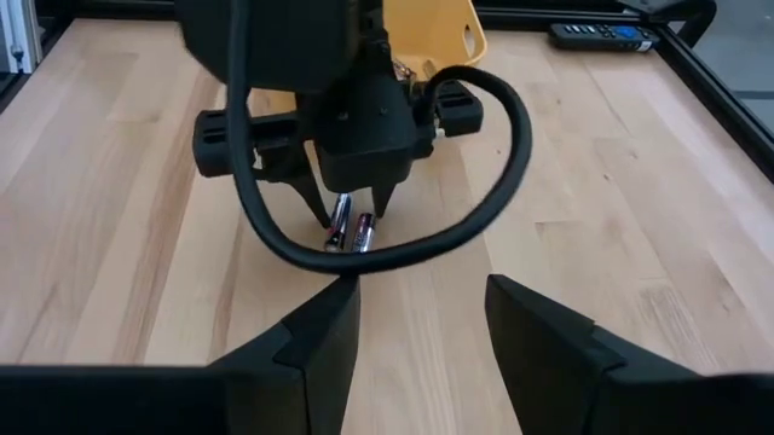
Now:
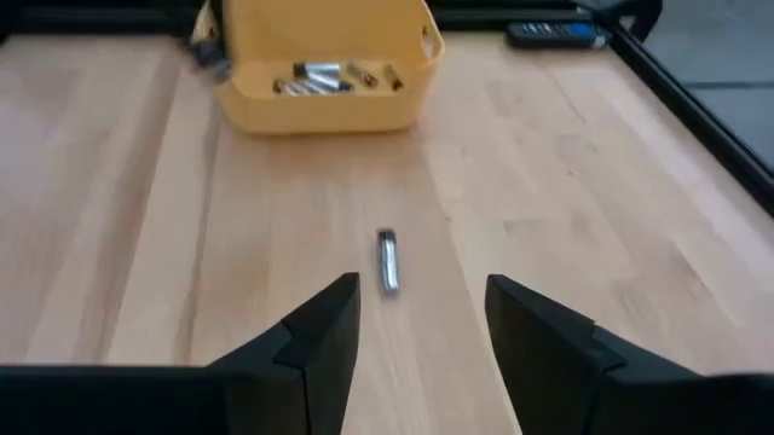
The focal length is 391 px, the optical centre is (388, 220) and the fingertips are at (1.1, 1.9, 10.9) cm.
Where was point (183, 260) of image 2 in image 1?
[223, 243]
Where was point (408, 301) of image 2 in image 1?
[437, 294]
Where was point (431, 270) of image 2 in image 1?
[461, 267]
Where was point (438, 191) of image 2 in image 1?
[472, 189]
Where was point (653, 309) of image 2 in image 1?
[683, 319]
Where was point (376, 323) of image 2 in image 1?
[405, 315]
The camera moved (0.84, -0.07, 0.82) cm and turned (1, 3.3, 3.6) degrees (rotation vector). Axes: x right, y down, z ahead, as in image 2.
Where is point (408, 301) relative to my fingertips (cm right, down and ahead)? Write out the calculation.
Same point in image 1: (437, 294)
Lens distortion: small
Without the rotation = (437, 294) rotated by (-1, -3.3, -3.6) degrees = (419, 298)
Disparity in x = 419 - 408 = 11 px
Pixels from centre = 419 - 388 = 31 px
Depth = (focal length * move right - pixels from centre * move ahead) / disparity = (391 * 0.84 - 31 * 0.82) / 11 = (328.44 - 25.42) / 11 = 303.02 / 11 = 27.5 cm
Right of the camera = (x - centre x) * depth / focal length = (408 - 388) * 27.5 / 391 = 1.4 cm
Down from the camera = (y - centre y) * depth / focal length = (301 - 220) * 27.5 / 391 = 5.7 cm
Offset = (right, down, depth) - fingertips = (1.4, 5.7, 27.5) - (1.1, 1.9, 10.9) = (0.3, 3.8, 16.6) cm
Between the fingers? no
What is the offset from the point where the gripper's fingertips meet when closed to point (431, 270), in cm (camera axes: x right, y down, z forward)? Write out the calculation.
Same point in image 1: (461, 267)
Lens distortion: small
Without the rotation = (461, 267) rotated by (-1, -3.3, -3.6) degrees = (441, 270)
Disparity in x = 441 - 431 = 10 px
Pixels from centre = 441 - 388 = 53 px
Depth = (focal length * move right - pixels from centre * move ahead) / disparity = (391 * 0.84 - 53 * 0.82) / 10 = (328.44 - 43.46) / 10 = 284.98 / 10 = 28.5 cm
Right of the camera = (x - centre x) * depth / focal length = (431 - 388) * 28.5 / 391 = 3.1 cm
Down from the camera = (y - centre y) * depth / focal length = (270 - 220) * 28.5 / 391 = 3.6 cm
Offset = (right, down, depth) - fingertips = (3.1, 3.6, 28.5) - (1.1, 1.9, 10.9) = (2.0, 1.7, 17.6) cm
Between the fingers? no
